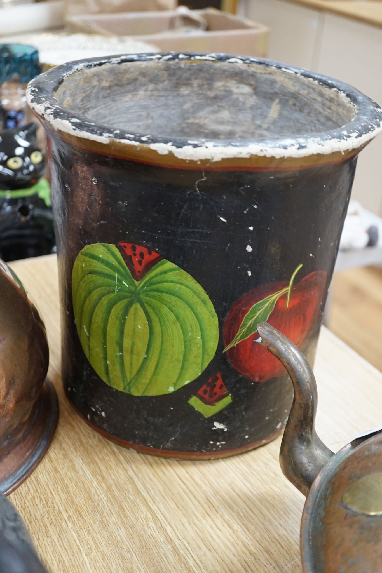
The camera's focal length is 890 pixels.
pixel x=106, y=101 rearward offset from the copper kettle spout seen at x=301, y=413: 5.9 inches.
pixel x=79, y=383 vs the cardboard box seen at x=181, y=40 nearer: Pixel x=79, y=383.
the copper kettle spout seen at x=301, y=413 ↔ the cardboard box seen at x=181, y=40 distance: 41.9 inches.
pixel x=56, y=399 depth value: 28.7 inches.
